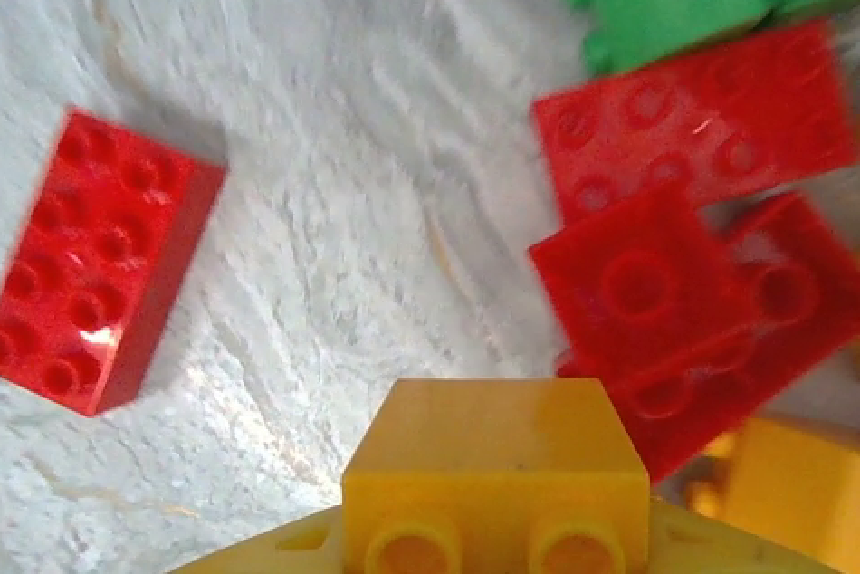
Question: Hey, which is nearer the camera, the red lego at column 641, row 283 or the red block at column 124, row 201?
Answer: the red lego

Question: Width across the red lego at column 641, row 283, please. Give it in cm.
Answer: 3.2 cm

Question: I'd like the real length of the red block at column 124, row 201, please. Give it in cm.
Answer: 6.1 cm

